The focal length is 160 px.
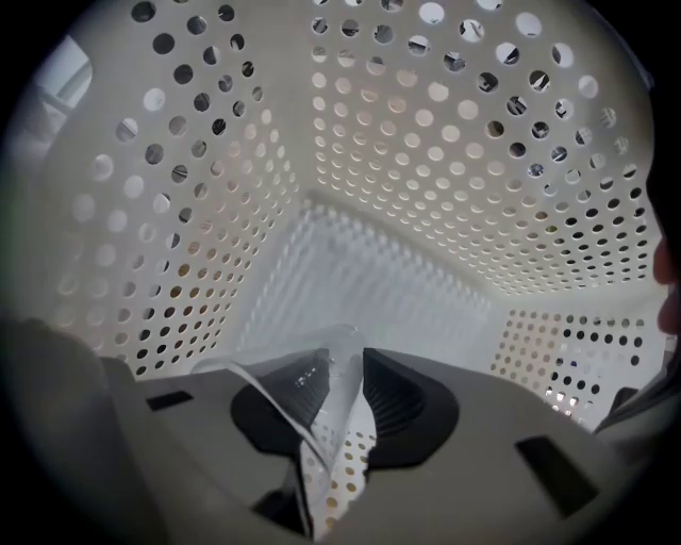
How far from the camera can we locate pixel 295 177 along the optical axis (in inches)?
5.42

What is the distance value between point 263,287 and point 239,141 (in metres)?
0.14

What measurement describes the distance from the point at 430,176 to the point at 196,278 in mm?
172

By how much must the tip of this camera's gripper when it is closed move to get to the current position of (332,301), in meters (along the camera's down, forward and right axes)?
(-0.019, 0.061, -0.007)

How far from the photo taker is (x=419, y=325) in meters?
0.17

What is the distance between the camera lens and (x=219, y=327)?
0.430 ft

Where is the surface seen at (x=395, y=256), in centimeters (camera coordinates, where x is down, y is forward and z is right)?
(-1.5, 17.2, 5.5)

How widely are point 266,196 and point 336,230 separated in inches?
3.15

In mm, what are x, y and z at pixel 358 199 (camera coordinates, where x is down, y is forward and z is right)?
(-71, 155, 13)

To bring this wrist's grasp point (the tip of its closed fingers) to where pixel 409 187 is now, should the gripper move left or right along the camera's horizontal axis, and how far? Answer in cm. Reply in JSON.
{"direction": "right", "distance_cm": 5.6}

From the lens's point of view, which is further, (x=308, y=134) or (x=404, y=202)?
(x=404, y=202)

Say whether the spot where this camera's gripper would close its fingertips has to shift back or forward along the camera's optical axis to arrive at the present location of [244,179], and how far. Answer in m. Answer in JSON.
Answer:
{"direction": "back", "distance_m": 0.019}

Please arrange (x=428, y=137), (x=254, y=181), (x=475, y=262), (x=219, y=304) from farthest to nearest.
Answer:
1. (x=475, y=262)
2. (x=219, y=304)
3. (x=254, y=181)
4. (x=428, y=137)

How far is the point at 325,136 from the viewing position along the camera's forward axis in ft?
0.33

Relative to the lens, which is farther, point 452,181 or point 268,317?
point 268,317

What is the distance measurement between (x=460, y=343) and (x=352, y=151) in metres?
0.23

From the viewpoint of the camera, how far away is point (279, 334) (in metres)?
0.16

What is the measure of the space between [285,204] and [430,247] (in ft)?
0.52

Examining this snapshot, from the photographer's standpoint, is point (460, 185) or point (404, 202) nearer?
point (460, 185)

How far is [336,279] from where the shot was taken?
169mm

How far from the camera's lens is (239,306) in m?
0.15

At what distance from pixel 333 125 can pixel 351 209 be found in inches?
3.52

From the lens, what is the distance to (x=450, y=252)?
15.4 centimetres

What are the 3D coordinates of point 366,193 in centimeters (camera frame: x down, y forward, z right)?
(-7.2, 14.1, 2.0)

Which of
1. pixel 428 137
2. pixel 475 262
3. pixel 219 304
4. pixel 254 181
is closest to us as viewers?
pixel 428 137

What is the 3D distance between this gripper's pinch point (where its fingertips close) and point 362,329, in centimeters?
6.5

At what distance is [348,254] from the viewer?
6.74 inches
